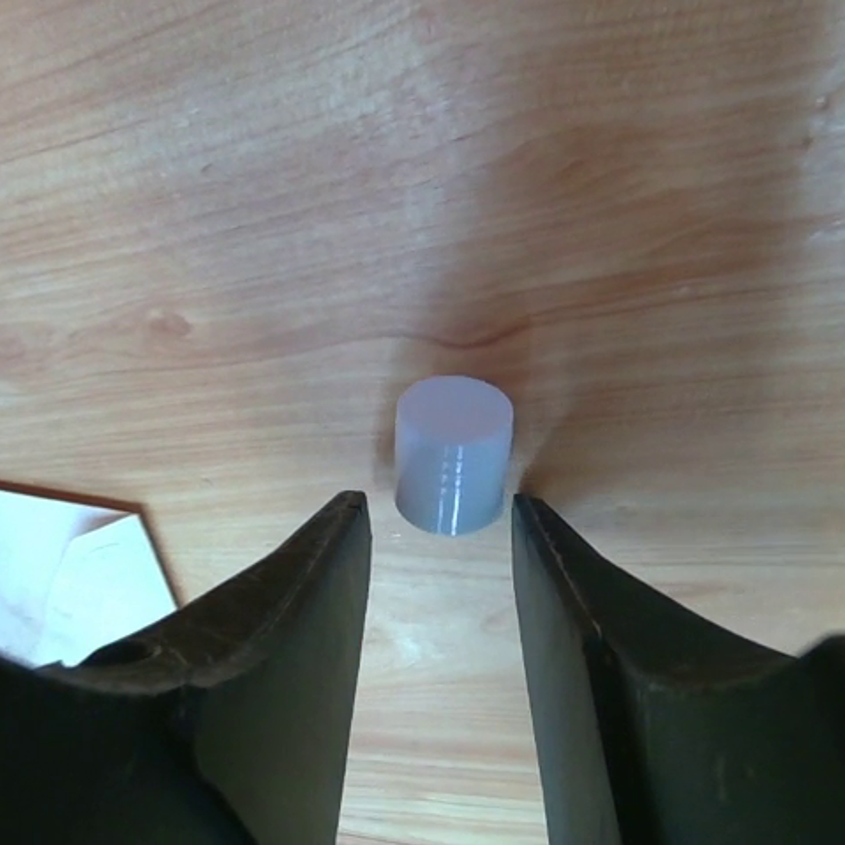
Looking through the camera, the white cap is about 0.13 m away.
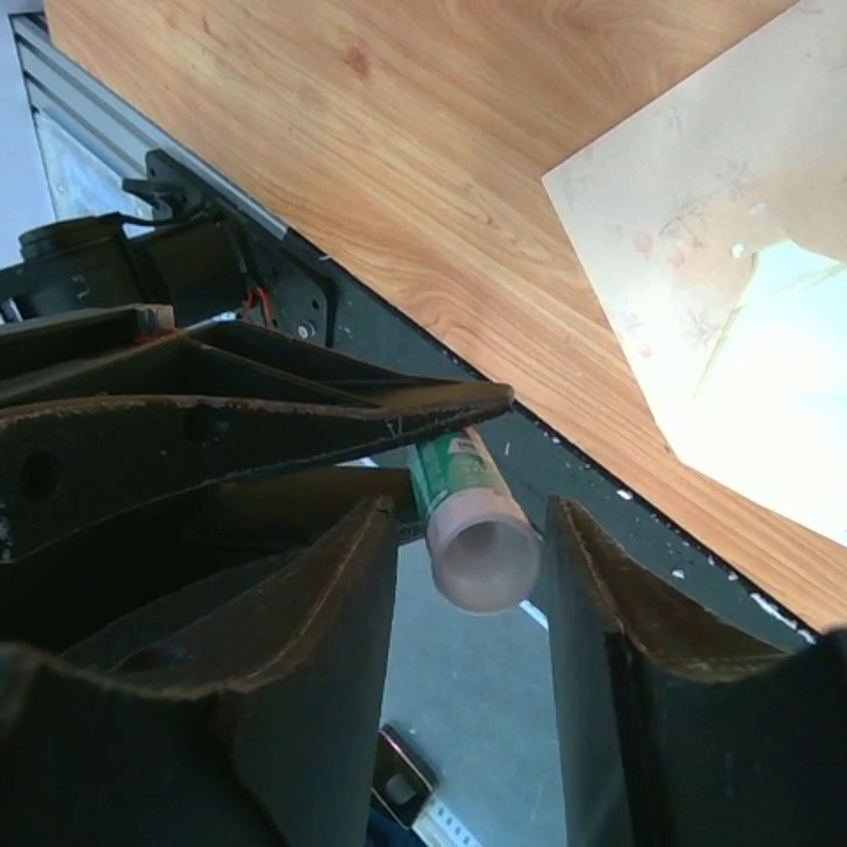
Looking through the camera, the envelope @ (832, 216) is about 0.23 m away.
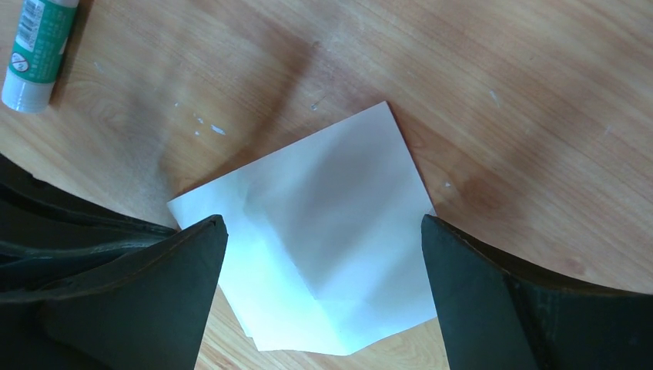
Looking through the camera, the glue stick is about 0.16 m away.
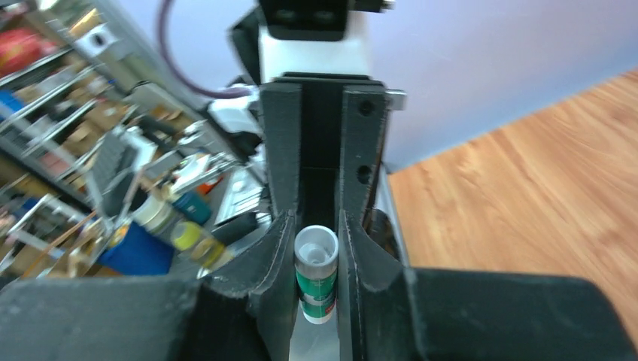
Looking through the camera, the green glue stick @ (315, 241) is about 0.14 m away.
